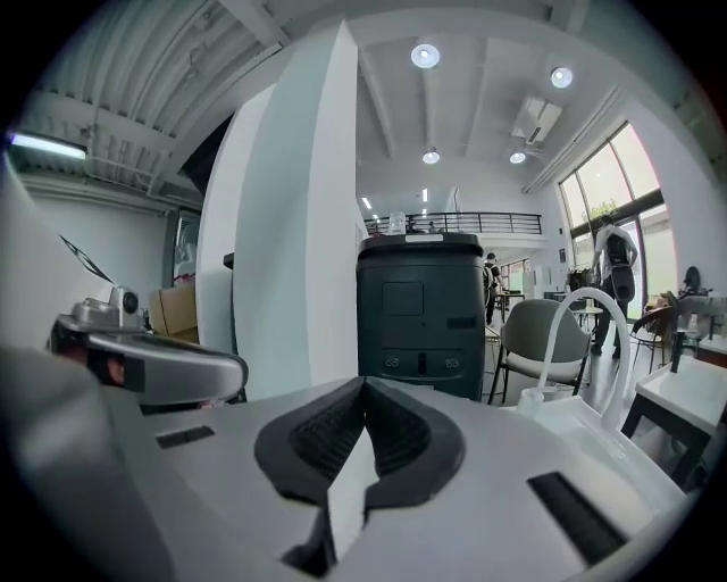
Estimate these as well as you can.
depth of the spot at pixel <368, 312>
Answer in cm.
65.9
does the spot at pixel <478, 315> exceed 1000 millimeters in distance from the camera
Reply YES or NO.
NO
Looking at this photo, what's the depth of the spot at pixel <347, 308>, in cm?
42.8
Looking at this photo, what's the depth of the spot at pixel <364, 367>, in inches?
25.9
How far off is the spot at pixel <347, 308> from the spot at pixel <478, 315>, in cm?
50.4
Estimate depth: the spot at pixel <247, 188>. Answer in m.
0.313
